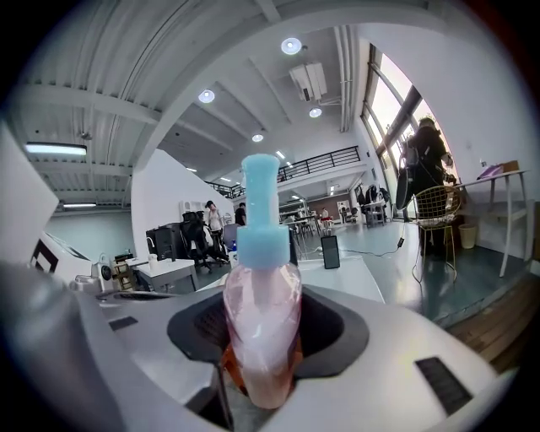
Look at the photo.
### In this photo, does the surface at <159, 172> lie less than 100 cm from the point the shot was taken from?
No

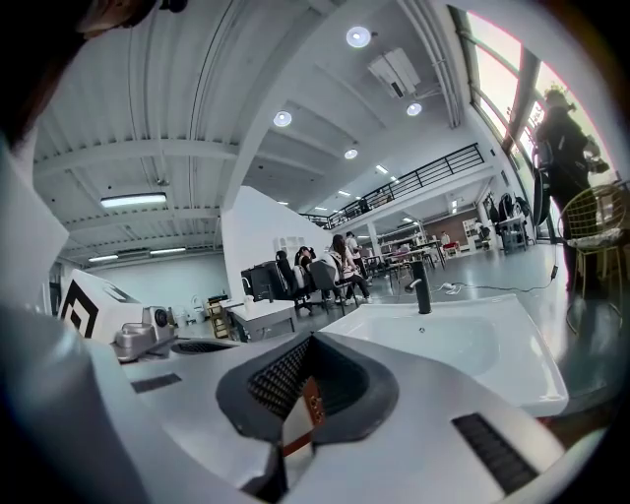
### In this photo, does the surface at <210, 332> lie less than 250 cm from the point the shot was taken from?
No

